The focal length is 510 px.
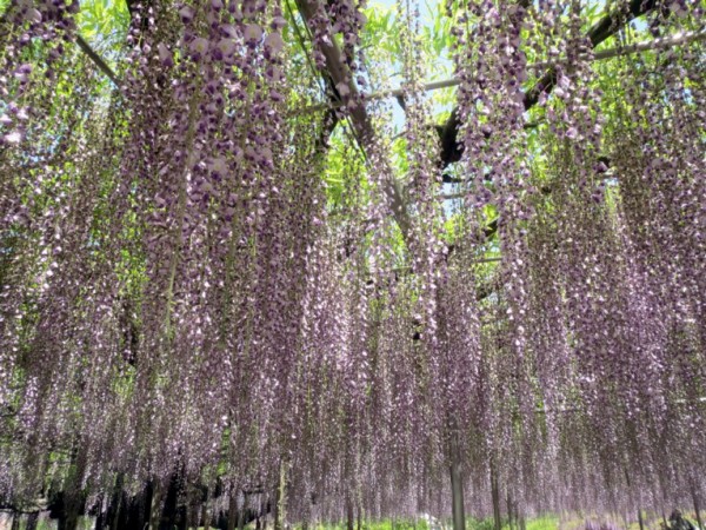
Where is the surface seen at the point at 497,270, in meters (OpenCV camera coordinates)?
(1.65, 0.06, 5.85)

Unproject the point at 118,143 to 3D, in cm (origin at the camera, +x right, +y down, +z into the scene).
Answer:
(-173, -90, 376)

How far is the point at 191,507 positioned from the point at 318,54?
11.2m

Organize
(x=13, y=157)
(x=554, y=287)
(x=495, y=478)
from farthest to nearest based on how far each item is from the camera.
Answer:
1. (x=495, y=478)
2. (x=554, y=287)
3. (x=13, y=157)

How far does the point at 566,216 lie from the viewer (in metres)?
4.04

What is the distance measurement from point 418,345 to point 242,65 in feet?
19.9

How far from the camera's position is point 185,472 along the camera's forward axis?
33.8 feet

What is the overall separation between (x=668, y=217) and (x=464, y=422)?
13.0ft

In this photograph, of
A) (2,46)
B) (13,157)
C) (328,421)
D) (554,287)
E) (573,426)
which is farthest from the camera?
(573,426)

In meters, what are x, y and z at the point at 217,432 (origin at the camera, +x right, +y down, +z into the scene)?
(-1.32, 1.63, 4.95)

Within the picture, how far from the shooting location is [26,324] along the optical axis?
574cm

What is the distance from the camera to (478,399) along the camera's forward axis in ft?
22.2

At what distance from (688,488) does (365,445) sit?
32.6 ft

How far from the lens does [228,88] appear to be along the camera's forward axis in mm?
1785

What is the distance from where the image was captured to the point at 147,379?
182 inches

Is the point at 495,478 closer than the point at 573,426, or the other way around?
the point at 573,426

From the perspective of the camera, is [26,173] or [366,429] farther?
[366,429]

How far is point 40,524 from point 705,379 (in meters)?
21.2

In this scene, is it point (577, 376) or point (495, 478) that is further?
point (495, 478)

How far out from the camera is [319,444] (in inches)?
217

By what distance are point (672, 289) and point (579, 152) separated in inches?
52.9

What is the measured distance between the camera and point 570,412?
8.30 m

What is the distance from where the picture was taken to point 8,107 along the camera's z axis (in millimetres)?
1941
